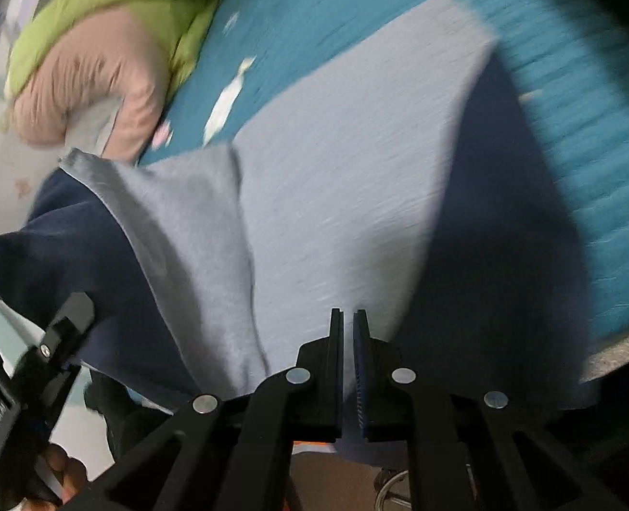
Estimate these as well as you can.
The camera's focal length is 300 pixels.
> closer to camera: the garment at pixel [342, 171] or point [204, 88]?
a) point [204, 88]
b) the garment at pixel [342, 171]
b
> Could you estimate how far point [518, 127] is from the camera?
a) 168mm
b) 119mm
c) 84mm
b
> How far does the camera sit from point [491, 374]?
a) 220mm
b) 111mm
b
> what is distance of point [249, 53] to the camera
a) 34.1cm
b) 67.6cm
a
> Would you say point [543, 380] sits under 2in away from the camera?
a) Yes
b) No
b
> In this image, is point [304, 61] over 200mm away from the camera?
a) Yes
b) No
a
